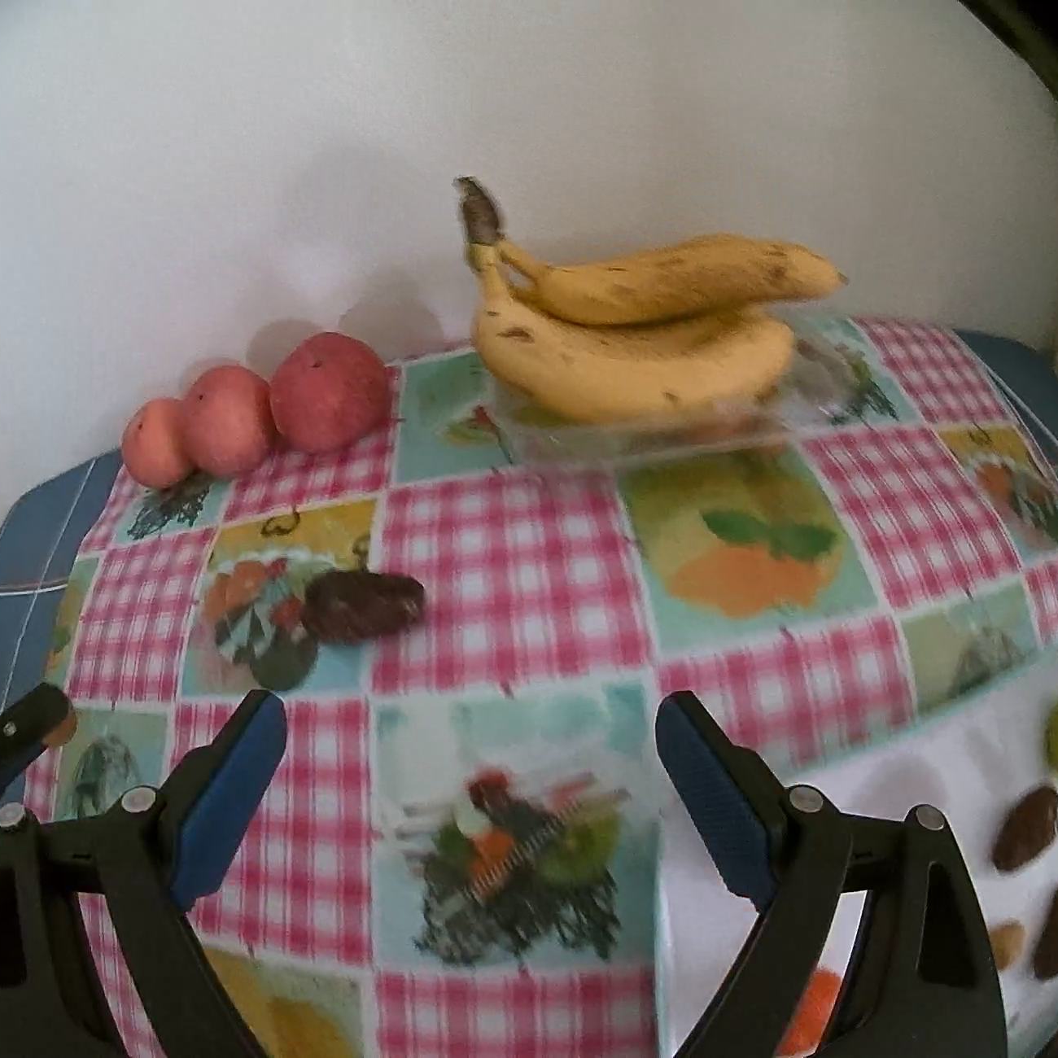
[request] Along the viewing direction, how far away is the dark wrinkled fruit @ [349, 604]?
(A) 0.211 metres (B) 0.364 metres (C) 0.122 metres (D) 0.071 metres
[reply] (A) 0.211 metres
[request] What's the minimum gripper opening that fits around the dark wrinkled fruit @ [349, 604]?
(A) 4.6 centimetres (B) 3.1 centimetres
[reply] (B) 3.1 centimetres
